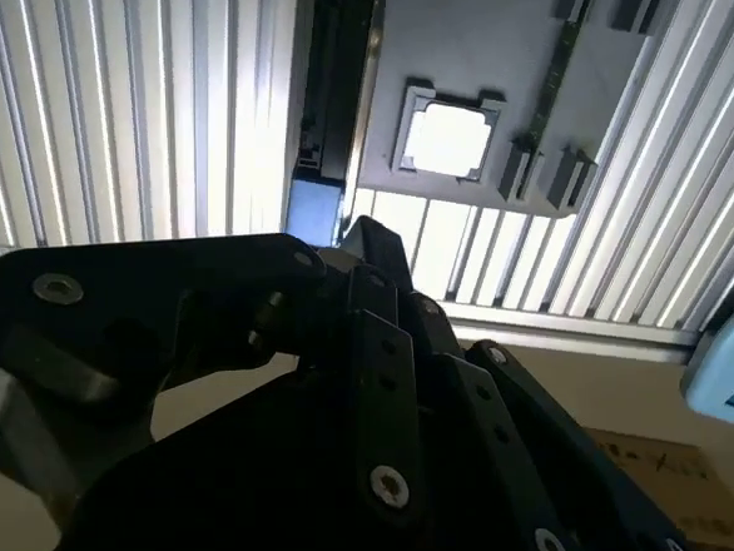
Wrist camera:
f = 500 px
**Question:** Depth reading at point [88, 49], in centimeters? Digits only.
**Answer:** 29.5

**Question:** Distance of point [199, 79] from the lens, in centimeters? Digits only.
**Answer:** 30.6

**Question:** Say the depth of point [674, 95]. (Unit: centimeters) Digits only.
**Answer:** 32.0

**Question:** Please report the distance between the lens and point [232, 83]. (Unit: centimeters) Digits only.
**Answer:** 30.8

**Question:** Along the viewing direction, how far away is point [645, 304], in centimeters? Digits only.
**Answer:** 40.9

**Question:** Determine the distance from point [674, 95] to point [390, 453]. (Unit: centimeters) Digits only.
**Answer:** 34.7

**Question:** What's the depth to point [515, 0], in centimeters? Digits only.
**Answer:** 28.1

